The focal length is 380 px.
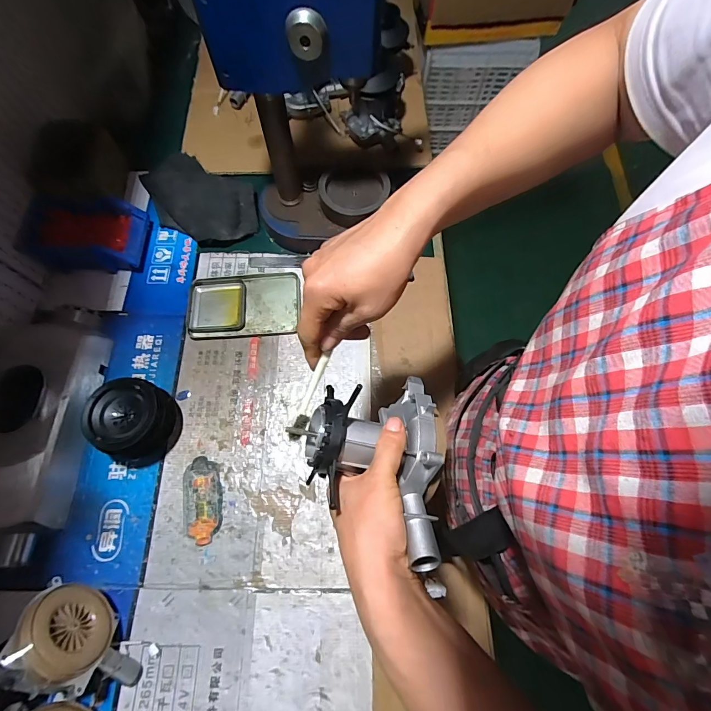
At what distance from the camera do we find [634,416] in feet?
0.556

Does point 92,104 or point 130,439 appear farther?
point 92,104

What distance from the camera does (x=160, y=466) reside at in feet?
1.890

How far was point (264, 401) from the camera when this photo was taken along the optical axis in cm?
61.5

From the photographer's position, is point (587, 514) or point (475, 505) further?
point (475, 505)

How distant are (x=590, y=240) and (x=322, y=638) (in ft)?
4.231

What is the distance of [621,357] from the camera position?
0.605ft

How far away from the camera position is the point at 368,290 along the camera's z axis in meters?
0.278

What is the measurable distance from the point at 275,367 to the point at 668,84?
551 millimetres

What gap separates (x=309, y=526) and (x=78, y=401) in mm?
408

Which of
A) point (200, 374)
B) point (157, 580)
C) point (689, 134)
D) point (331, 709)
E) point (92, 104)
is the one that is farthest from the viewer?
point (92, 104)

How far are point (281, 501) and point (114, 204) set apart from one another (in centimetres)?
58.1

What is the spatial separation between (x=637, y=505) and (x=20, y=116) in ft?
3.039

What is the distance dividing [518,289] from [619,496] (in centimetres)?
126.9

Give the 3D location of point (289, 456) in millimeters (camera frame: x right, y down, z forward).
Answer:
(-103, 156, 584)

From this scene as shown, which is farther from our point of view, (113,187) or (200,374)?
(113,187)

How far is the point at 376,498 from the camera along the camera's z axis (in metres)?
0.282

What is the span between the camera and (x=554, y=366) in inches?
9.30

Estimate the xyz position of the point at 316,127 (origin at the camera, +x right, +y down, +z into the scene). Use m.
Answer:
(-0.081, -0.469, 0.782)

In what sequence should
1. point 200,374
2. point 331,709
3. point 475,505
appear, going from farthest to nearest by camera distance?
1. point 200,374
2. point 331,709
3. point 475,505

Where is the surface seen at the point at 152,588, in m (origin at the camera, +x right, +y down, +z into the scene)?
(-0.282, 0.325, 0.523)

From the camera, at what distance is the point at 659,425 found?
0.159m

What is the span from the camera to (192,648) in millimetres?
499
